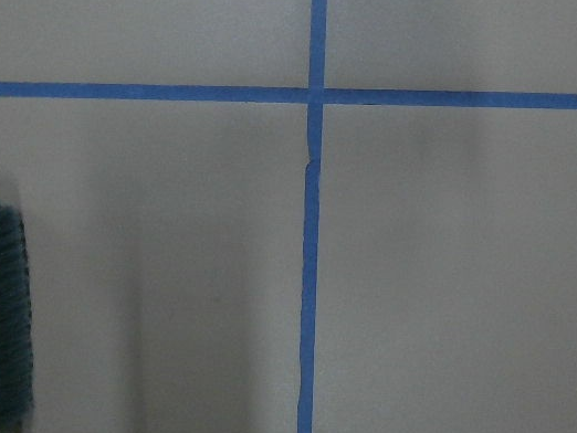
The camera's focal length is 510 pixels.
camera depth of the spot at pixel x=249, y=294 = 34.5 cm
depth at the spot at pixel x=14, y=39 = 34.8 cm
the spot at pixel x=296, y=32 z-depth = 33.5 cm
measured depth of the spot at pixel x=426, y=172 = 33.3 cm
camera depth of the spot at pixel x=390, y=104 = 33.3 cm
the spot at pixel x=294, y=109 distance from viewpoint = 33.7 cm
the spot at pixel x=310, y=38 z-depth = 33.4 cm
